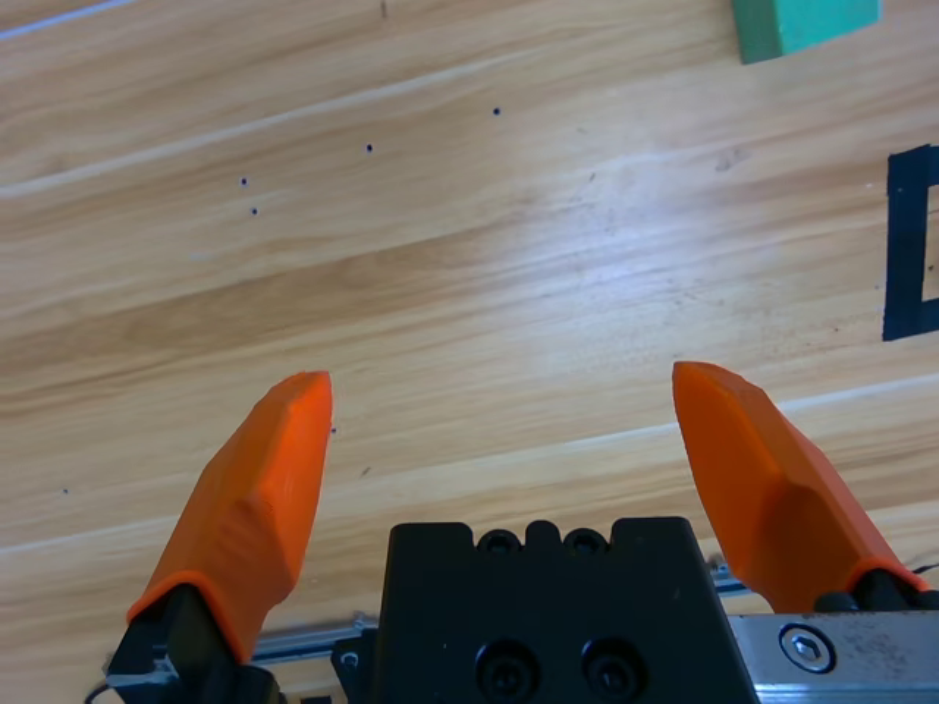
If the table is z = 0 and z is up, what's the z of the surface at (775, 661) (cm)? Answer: 26.3
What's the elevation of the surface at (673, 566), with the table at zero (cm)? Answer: 25.4
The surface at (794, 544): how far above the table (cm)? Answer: 23.5
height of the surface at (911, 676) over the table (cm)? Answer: 26.5
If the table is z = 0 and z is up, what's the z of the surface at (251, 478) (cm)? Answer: 23.3
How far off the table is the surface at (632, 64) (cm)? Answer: 0.0
